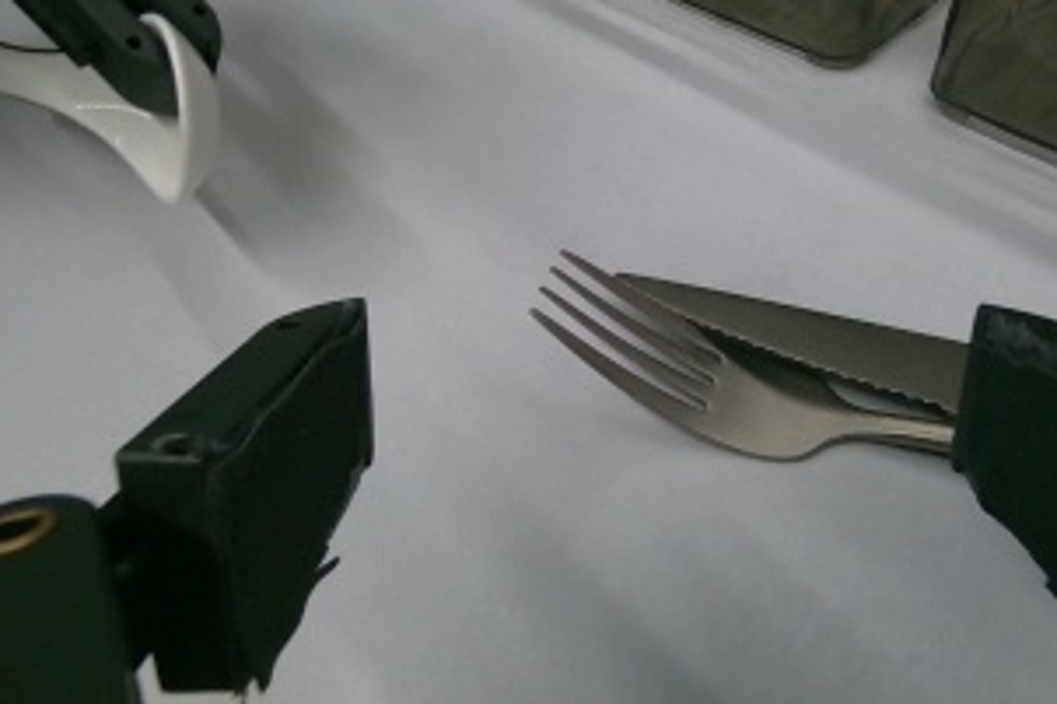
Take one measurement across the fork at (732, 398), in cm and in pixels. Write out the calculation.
Physical size ≈ 2.1 cm
Opposite edges: (712, 443), (754, 350)
Size in pixels = √((754 - 712)² + (443 - 350)²) = 102 px
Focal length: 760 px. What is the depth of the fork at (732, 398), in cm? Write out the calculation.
Depth = focal length · physical size / size in pixels = 760 · 2.1 / 102 = 15.6 cm
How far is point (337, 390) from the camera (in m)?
0.080
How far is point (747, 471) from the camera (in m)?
0.145
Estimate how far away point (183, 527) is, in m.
0.060
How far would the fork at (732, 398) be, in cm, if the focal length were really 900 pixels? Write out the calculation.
Depth = focal length · physical size / size in pixels = 900 · 2.1 / 102 = 18.5 cm
